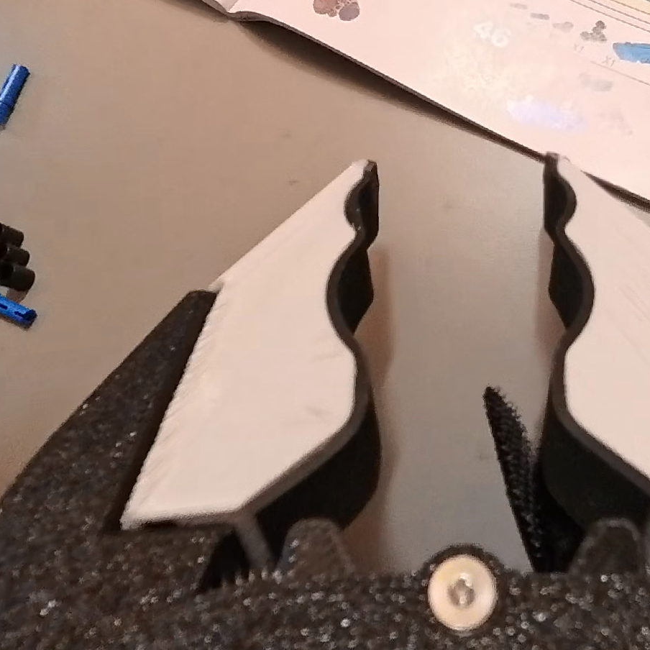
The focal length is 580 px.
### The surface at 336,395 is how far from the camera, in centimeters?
The distance from the camera to the surface at 336,395 is 7.9 cm.

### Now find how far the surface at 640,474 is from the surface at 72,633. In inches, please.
The Euclidean distance from the surface at 72,633 to the surface at 640,474 measures 2.3 in.

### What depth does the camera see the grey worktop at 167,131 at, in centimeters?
The z-distance from the camera to the grey worktop at 167,131 is 20.9 cm.

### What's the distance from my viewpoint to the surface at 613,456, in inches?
The surface at 613,456 is at a depth of 2.5 in.

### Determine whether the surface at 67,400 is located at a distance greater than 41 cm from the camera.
no

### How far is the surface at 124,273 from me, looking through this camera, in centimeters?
The camera is separated from the surface at 124,273 by 20.2 cm.

